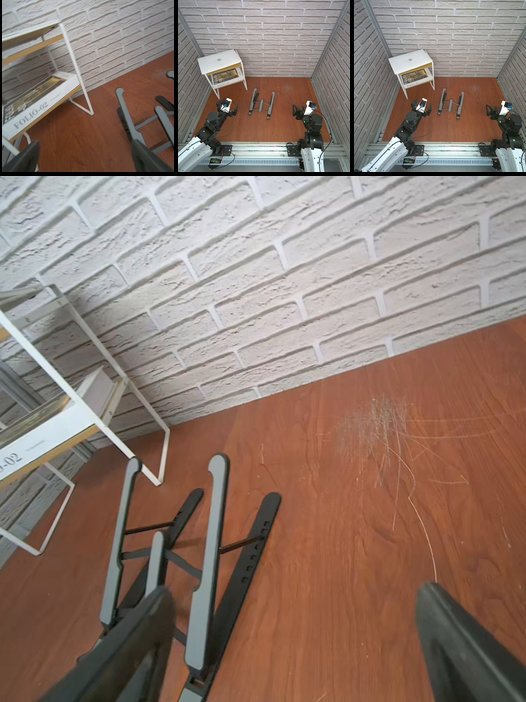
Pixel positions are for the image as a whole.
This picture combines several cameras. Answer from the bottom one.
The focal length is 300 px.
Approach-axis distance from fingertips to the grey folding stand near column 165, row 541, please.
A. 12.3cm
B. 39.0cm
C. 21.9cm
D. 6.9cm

C

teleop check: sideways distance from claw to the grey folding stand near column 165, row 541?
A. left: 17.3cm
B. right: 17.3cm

A

